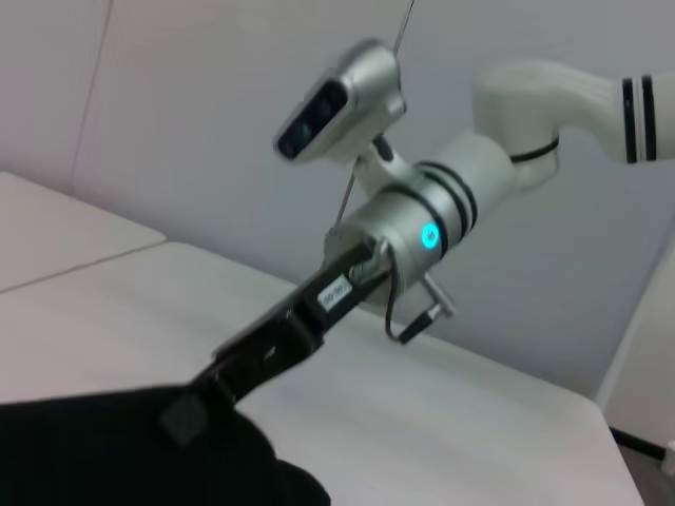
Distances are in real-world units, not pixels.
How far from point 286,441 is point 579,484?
10.63 inches

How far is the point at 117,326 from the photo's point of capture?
577 millimetres

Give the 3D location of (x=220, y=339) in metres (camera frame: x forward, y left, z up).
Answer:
(0.616, 0.105, -0.080)

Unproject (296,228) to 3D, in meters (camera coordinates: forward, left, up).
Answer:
(0.877, 0.046, 0.039)

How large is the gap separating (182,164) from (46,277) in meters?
0.308

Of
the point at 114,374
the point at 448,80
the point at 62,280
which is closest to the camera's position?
the point at 114,374

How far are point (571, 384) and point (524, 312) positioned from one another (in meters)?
0.113

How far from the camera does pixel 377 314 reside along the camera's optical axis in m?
0.849

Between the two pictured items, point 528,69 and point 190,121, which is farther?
point 190,121

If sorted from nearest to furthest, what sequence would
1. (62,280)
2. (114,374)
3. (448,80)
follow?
(114,374), (62,280), (448,80)

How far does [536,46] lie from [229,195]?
432mm

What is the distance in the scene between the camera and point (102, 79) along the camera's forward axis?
88.2 cm

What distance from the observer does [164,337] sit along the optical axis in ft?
1.909

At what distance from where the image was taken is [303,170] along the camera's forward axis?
854 mm

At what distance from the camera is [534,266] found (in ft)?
2.705

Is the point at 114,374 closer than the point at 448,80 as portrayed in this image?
Yes

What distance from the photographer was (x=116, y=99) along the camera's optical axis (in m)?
0.885

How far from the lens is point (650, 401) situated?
8.457 feet

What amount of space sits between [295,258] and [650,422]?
2.273 m

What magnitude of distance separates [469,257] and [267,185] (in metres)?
0.287

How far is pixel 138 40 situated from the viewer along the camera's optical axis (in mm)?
859

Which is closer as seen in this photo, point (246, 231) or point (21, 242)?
point (21, 242)

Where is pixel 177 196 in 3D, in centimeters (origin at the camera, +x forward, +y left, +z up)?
(90.2, 21.4, 8.5)
